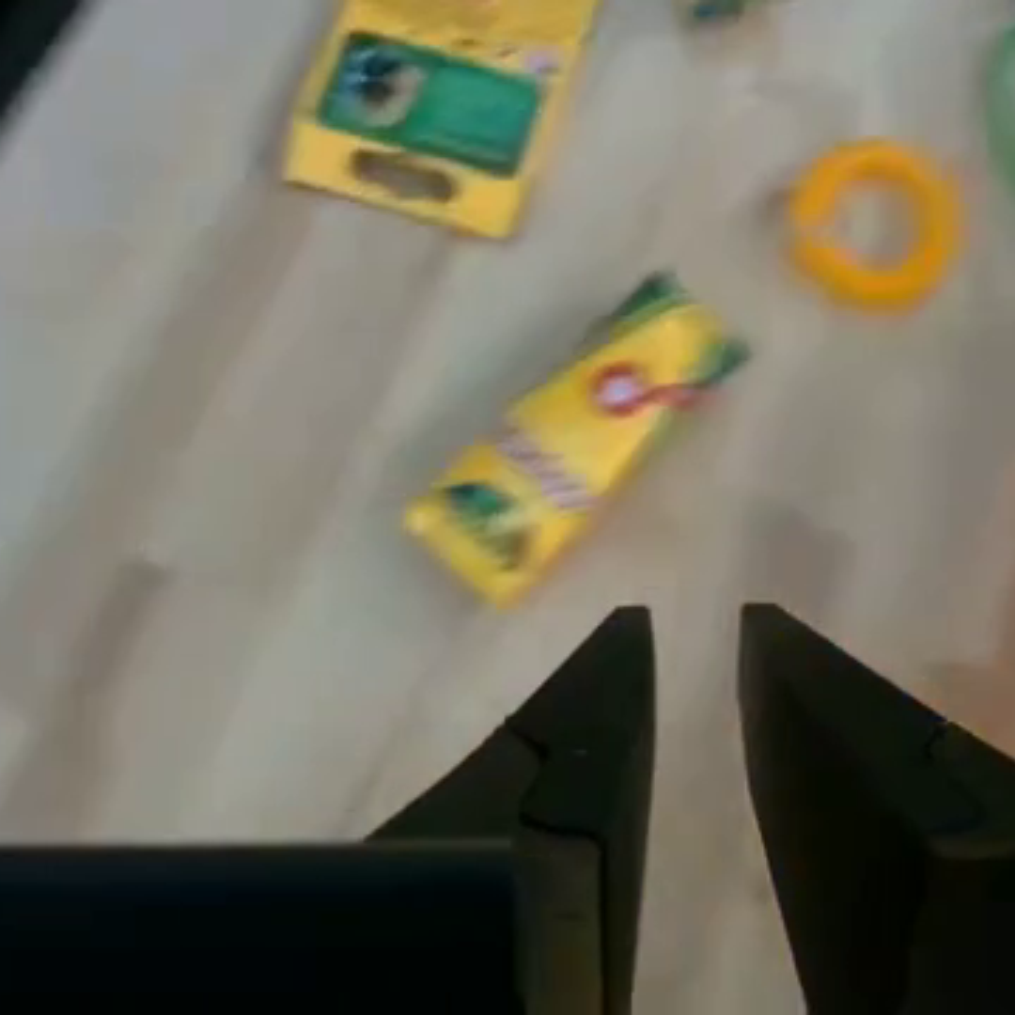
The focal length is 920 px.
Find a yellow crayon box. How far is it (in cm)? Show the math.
Position in the image: (508, 506)
Edges: (451, 564), (706, 309)
Size in the image = √((706 − 451)² + (564 − 309)²) = 361 px
Physical size ≈ 9.4 cm
Distance = focal length × physical size ÷ size in the image = 920 × 9.4 ÷ 361 = 24.0 cm
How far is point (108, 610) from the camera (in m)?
0.235
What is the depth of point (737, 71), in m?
0.284
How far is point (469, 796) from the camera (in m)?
0.063
